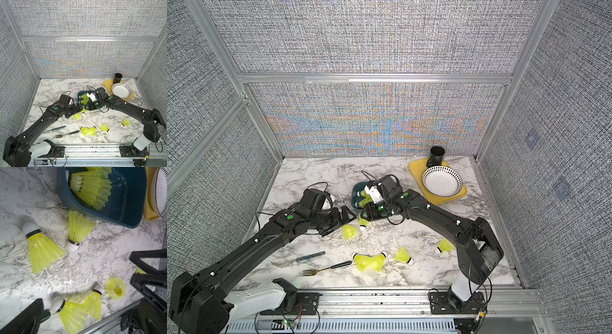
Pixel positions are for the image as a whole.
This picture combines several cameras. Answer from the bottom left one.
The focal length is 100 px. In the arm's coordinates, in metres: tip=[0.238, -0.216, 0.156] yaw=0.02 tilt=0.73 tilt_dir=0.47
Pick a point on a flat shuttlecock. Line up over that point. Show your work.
Flat shuttlecock: at (44, 253)
Where the gripper would land: (46, 263)
Error right in the image ~ -0.012 m
Error up in the image ~ 0.029 m
Image right, in the arm's axes = (cos(yaw), sin(yaw)) = (cos(0.02), sin(0.02)) = (1.000, 0.020)
Image up, in the arm's axes = (-sin(yaw), cos(yaw)) = (-0.020, 1.000)
Move = error right * image right + error up * image up = -0.012 * (1.000, 0.020) + 0.029 * (-0.020, 1.000) = (-0.013, 0.029) m
Target = tip + move = (0.238, -0.216) + (-0.013, 0.029) = (0.225, -0.187) m
Length of the move = sqrt((-0.013)**2 + 0.029**2) = 0.032 m
Lined up before moving (within 0.02 m)? 0.032 >= 0.02, so no
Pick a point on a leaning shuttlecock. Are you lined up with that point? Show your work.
Leaning shuttlecock: at (78, 228)
Where the gripper would land: (46, 263)
Error right in the image ~ 0.054 m
Error up in the image ~ 0.065 m
Image right, in the arm's axes = (cos(yaw), sin(yaw)) = (cos(0.02), sin(0.02)) = (1.000, 0.020)
Image up, in the arm's axes = (-sin(yaw), cos(yaw)) = (-0.020, 1.000)
Move = error right * image right + error up * image up = 0.054 * (1.000, 0.020) + 0.065 * (-0.020, 1.000) = (0.053, 0.066) m
Target = tip + move = (0.238, -0.216) + (0.053, 0.066) = (0.291, -0.150) m
Length of the move = sqrt(0.053**2 + 0.066**2) = 0.085 m
Lined up (within 0.02 m)? 0.085 >= 0.02, so no
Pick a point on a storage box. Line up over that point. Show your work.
Storage box: at (133, 202)
Where the gripper would land: (46, 263)
Error right in the image ~ 0.255 m
Error up in the image ~ 0.138 m
Image right, in the arm's axes = (cos(yaw), sin(yaw)) = (cos(0.02), sin(0.02)) = (1.000, 0.020)
Image up, in the arm's axes = (-sin(yaw), cos(yaw)) = (-0.020, 1.000)
Move = error right * image right + error up * image up = 0.255 * (1.000, 0.020) + 0.138 * (-0.020, 1.000) = (0.252, 0.143) m
Target = tip + move = (0.238, -0.216) + (0.252, 0.143) = (0.490, -0.073) m
Length of the move = sqrt(0.252**2 + 0.143**2) = 0.290 m
Lined up before moving (within 0.02 m)? 0.290 >= 0.02, so no
